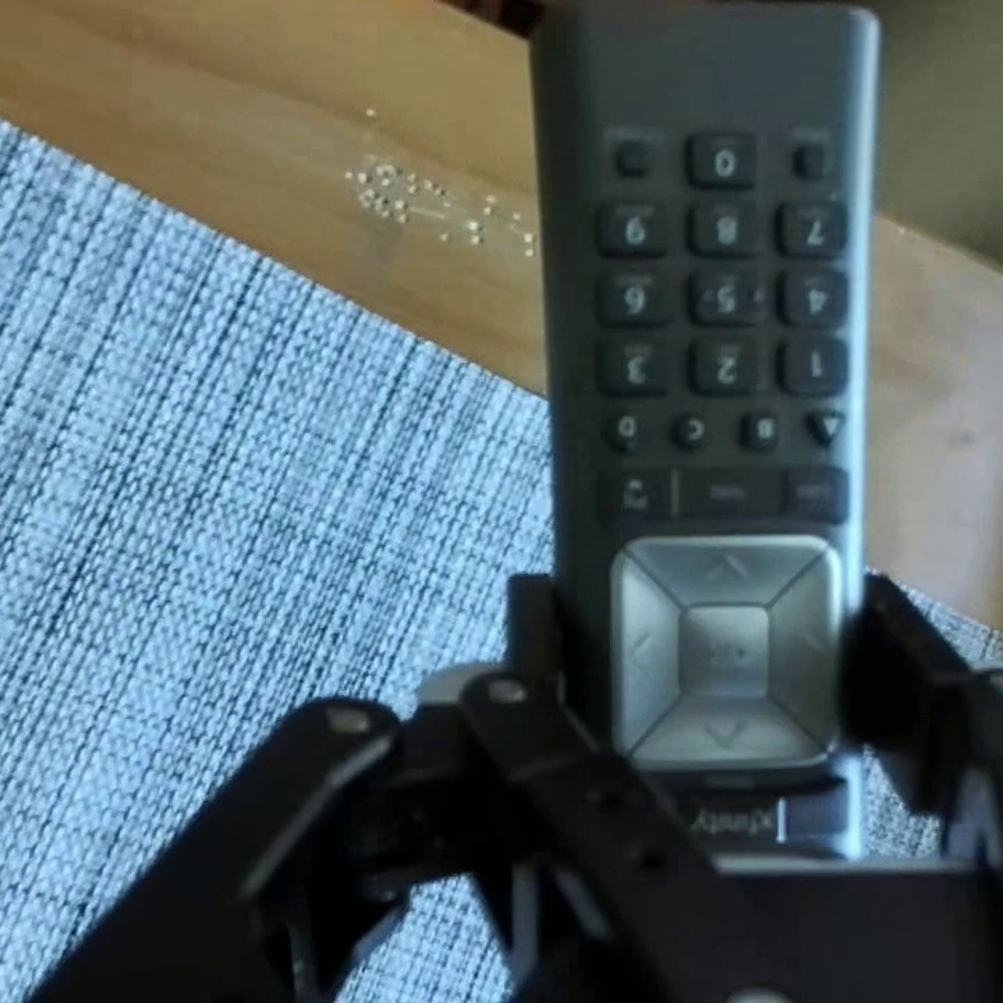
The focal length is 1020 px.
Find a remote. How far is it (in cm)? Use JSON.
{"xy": [706, 99], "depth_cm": 14.7}
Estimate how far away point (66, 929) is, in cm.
22.0
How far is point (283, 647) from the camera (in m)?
0.236
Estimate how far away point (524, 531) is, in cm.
25.3
